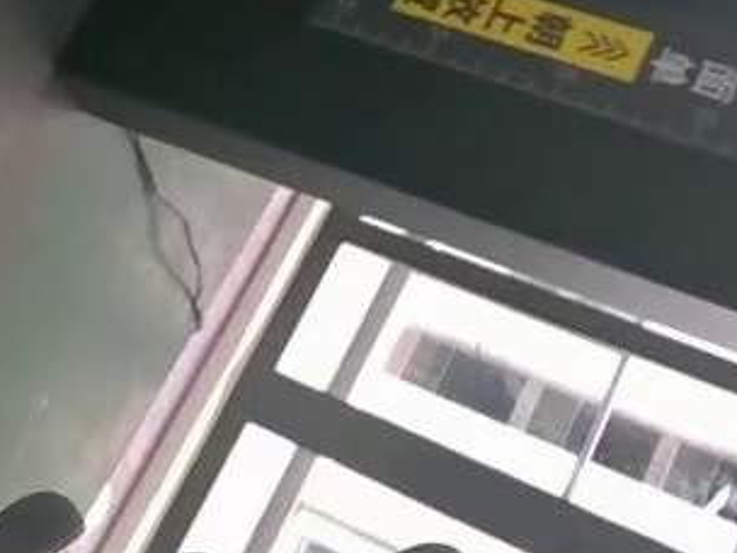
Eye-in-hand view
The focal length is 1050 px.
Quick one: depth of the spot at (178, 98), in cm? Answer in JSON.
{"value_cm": 39.8}

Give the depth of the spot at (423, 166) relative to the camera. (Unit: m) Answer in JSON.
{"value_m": 0.378}

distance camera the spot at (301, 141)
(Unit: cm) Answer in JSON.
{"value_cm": 38.6}

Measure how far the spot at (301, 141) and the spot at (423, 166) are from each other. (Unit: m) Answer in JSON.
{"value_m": 0.045}

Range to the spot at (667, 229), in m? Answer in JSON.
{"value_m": 0.361}

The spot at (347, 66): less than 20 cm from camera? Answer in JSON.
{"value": false}

